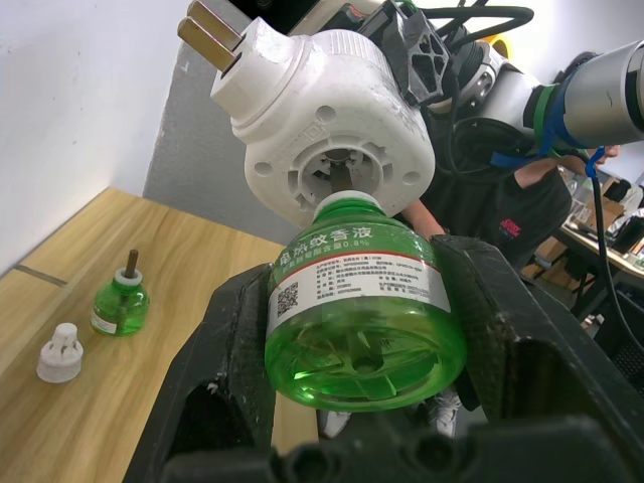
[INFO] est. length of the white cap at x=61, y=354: 0.042 meters
